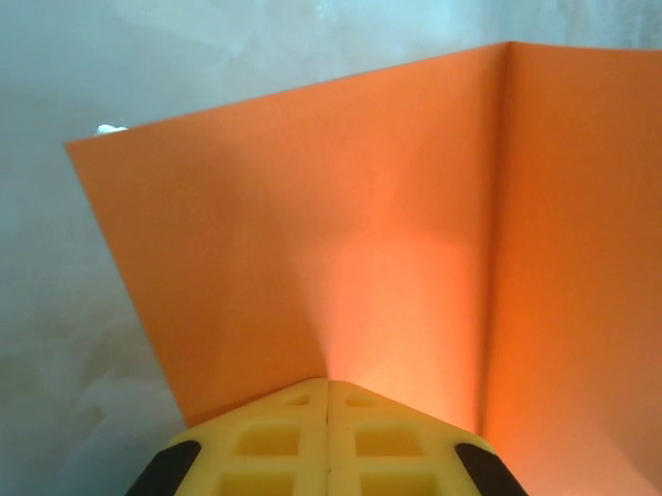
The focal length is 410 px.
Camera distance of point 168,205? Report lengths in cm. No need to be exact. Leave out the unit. 6
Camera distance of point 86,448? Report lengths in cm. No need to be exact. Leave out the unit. 6
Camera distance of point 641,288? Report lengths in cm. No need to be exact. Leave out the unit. 7
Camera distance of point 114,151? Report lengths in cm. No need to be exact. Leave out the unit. 5
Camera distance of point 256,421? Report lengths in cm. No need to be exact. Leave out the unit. 7
